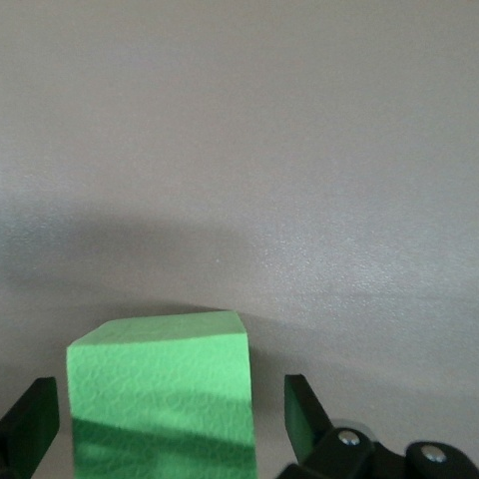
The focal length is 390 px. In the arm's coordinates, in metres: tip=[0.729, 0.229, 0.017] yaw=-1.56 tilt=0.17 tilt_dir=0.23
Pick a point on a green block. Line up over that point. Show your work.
Green block: pixel (161, 394)
Going straight down, the gripper lands at: (172, 381)
Gap right in the picture ≈ 0.000 m
Gap up in the picture ≈ 0.008 m (measured in the arm's xy plane; from this camera angle, the point appears below the landing spot)
Picture right, in the arm's axes = (cos(yaw), sin(yaw)) = (cos(-1.56), sin(-1.56)) = (0.011, -1.000)
Picture up, in the arm's axes = (-sin(yaw), cos(yaw)) = (1.000, 0.011)
Move = gap right × picture right + gap up × picture up = 0.000 × (0.011, -1.000) + 0.008 × (1.000, 0.011) = (0.008, 0.000) m
Goal = tip + move = (0.729, 0.229) + (0.008, 0.000) = (0.737, 0.229) m
Distance to move = √(0.008² + 0.000²) = 0.008 m
Lined up before the move (within 0.02 m)? 0.008 < 0.02, so yes
